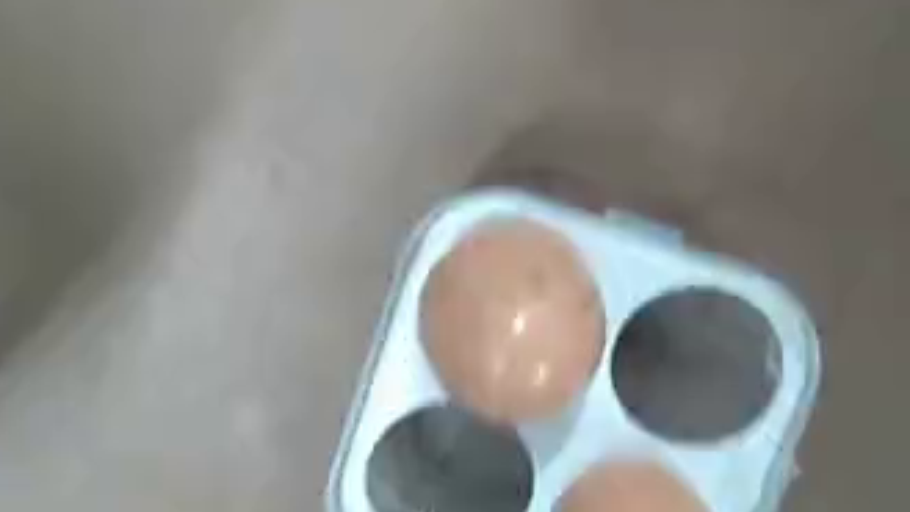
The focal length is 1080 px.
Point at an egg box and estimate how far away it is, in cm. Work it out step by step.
Position in the image: (441, 494)
Edge pixels: (367, 362), (788, 479)
Apparent span = √((788 - 367)² + (479 - 362)²) = 437 px
Real span ≈ 10.7 cm
Depth = focal length × real span / apparent span = 1080 × 10.7 / 437 = 26.4 cm
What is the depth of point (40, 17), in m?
0.27
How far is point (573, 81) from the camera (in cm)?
27.5
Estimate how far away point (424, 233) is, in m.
0.26
